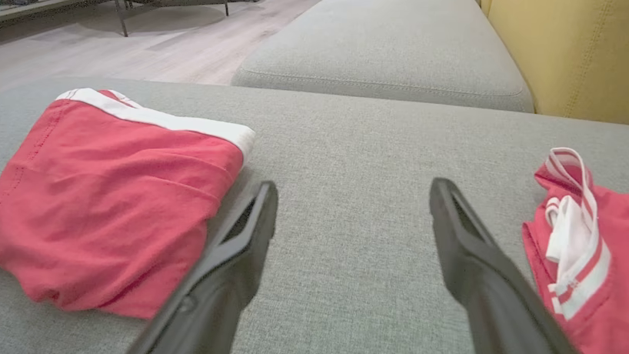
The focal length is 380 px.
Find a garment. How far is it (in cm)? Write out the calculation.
Pixel: (119, 172)
Edges: (52, 301), (156, 111)
Size in pixels = √((156 − 52)² + (301 − 111)²) = 217 px
Real size ≈ 15.2 cm
Distance from the camera = focal length × real size / size in pixels = 380 × 15.2 / 217 = 26.6 cm
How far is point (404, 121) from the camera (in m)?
0.424
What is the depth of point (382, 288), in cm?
23.0
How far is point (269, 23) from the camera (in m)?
2.447
